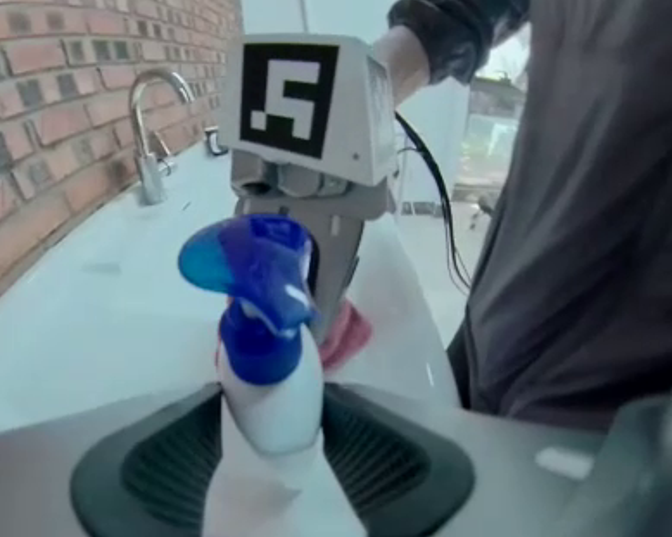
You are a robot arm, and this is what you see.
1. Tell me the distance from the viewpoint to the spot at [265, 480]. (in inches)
Maybe 5.6 in.
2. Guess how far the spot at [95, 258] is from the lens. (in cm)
It's roughly 29.4 cm from the lens.
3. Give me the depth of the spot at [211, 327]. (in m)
Depth: 0.247 m.
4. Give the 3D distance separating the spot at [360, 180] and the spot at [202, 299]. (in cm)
The distance is about 24.3 cm.
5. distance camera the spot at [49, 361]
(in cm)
Estimated at 16.2 cm.
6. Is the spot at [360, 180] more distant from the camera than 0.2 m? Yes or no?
No.
